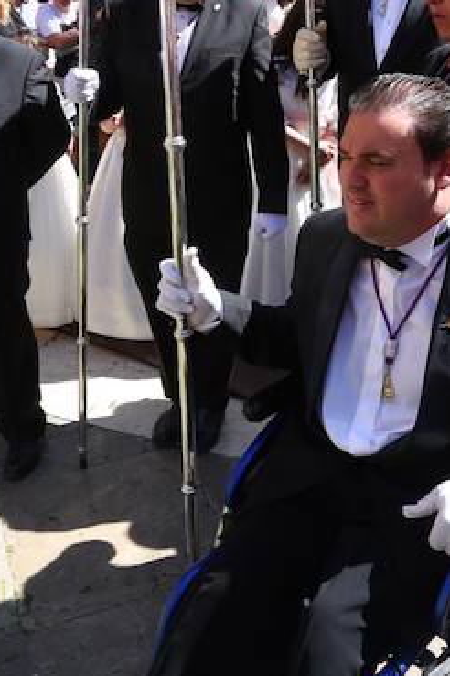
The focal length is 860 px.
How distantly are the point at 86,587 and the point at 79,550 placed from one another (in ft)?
0.69

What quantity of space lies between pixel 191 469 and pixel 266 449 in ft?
1.25

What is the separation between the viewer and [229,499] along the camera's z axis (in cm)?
234

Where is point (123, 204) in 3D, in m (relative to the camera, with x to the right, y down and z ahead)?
(-0.43, -0.57, 3.59)

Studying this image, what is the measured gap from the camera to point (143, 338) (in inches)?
192

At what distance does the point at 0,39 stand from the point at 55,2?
9.67 ft

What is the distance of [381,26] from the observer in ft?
10.1

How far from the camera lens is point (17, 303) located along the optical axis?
369 centimetres

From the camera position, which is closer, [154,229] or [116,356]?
[154,229]

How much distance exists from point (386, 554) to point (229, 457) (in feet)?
5.83

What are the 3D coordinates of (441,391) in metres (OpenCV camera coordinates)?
(0.50, 0.11, 2.09)

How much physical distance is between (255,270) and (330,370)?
2.24 m

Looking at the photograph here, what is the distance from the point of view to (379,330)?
2194 mm

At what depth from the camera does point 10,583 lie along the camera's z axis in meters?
3.20

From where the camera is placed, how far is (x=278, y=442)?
2366 millimetres

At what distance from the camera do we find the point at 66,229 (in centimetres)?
485

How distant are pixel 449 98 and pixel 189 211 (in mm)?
1652

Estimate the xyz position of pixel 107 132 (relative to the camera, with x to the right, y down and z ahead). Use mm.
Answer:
(-639, -1111, 4511)

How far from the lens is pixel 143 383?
4569 millimetres
